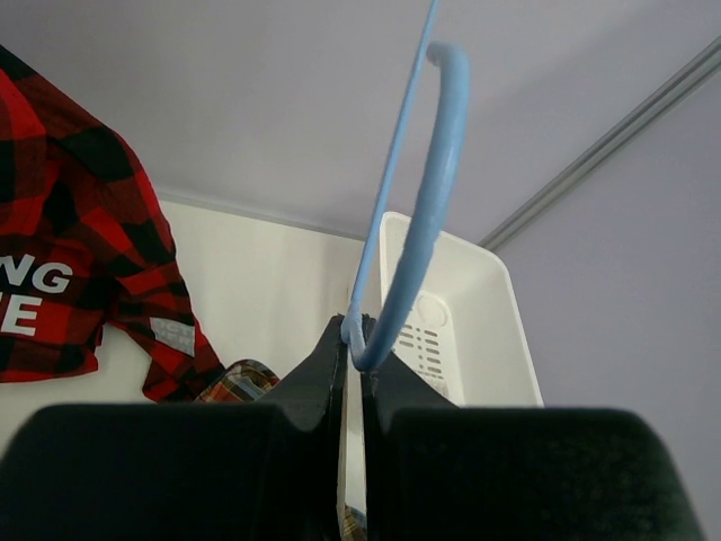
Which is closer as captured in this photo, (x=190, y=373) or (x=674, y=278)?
(x=190, y=373)

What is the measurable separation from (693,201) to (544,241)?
274 mm

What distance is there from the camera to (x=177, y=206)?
0.73 metres

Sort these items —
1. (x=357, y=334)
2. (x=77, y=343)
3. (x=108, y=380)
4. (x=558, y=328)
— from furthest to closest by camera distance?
(x=558, y=328) → (x=108, y=380) → (x=77, y=343) → (x=357, y=334)

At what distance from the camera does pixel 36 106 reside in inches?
10.51

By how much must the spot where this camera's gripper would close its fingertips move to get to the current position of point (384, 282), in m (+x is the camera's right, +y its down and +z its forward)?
(0.034, -0.008, 0.479)

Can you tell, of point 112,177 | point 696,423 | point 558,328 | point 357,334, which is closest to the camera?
point 357,334

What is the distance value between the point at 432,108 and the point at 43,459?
2.370ft

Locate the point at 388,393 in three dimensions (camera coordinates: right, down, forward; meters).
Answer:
(0.005, 0.023, 0.084)

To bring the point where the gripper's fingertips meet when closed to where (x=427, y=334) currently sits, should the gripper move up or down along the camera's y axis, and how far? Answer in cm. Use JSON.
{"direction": "down", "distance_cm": 9.3}

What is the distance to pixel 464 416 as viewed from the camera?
0.03 meters

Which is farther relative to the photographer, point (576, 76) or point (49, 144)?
point (576, 76)

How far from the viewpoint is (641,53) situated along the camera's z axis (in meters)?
0.67

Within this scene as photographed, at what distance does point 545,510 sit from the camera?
30 millimetres

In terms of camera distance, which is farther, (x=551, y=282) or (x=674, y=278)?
(x=551, y=282)

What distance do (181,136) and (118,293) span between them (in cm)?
30.2

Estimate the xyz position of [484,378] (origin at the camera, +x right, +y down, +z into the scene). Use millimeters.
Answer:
(212, 180, 760)

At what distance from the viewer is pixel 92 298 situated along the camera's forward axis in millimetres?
438

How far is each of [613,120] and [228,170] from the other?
68.1cm

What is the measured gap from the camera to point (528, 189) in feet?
2.96

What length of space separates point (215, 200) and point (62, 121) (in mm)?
500

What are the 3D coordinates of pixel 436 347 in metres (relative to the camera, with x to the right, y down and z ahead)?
(0.138, 0.136, 0.819)

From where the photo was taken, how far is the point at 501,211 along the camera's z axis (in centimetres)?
95.2

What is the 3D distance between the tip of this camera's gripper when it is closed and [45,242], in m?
0.37

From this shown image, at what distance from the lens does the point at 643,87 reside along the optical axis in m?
0.72

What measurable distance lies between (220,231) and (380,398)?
71.2 centimetres

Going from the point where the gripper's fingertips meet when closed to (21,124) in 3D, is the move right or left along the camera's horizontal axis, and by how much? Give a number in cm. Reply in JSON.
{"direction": "left", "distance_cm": 19.7}
